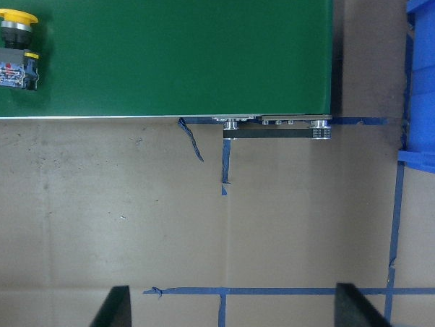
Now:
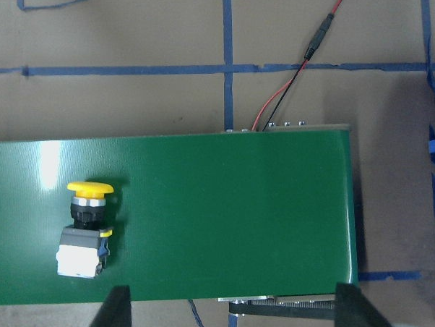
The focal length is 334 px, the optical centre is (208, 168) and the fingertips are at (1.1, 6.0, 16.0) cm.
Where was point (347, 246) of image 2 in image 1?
[324, 78]
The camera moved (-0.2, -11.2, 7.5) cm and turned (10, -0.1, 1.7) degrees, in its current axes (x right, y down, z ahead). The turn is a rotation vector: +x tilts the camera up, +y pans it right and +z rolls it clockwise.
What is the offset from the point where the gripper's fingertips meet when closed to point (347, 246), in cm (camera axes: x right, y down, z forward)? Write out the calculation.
Match in image 1: (324, 78)
Lens distortion: small
Without the rotation = (324, 78) rotated by (-10, 0.1, -1.7) degrees = (319, 135)
Shift in y = 135 − 246 = -111 px
Pixels from centre = 135 − 168 = -33 px
Depth = (focal length × move down − pixels from centre × move ahead) / shift = (334 × (-11.2) − (-33) × 7.5) / (-111) = (-3740.8 − (-247.5)) / (-111) = -3493.3 / (-111) = 31.5 cm
Right of the camera = (x − centre x) × depth / focal length = (347 − 208) × 31.5 / 334 = 13.1 cm
Down from the camera = (y − centre y) × depth / focal length = (246 − 168) × 31.5 / 334 = 7.4 cm
Offset = (right, down, depth) − fingertips = (13.1, 7.4, 31.5) − (1.1, 6.0, 16.0) = (12.0, 1.4, 15.5) cm
If I closed now, would that point be between the fingertips? no
